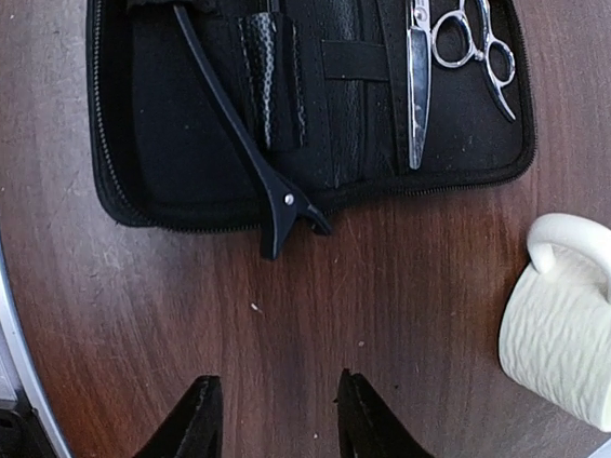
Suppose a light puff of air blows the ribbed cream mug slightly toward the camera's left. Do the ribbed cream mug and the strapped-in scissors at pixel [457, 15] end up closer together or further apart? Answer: closer together
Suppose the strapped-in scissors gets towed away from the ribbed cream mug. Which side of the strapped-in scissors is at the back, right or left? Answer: right
